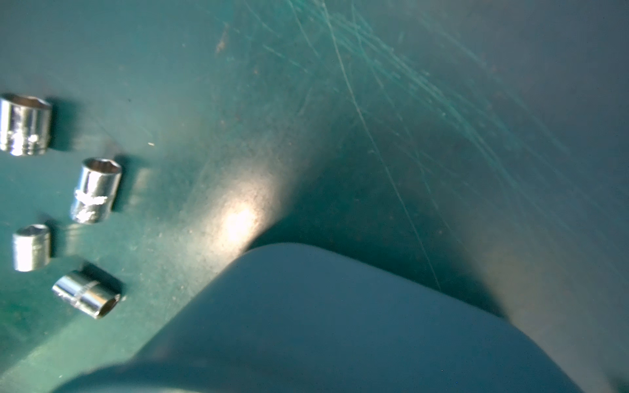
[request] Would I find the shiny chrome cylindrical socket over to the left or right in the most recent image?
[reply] Left
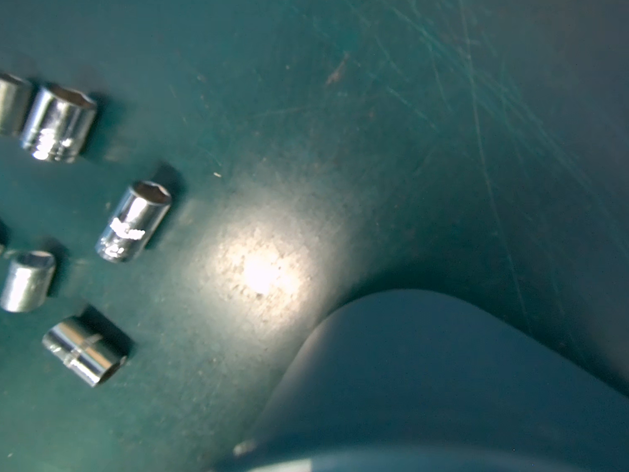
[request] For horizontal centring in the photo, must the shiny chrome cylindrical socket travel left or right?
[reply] Right
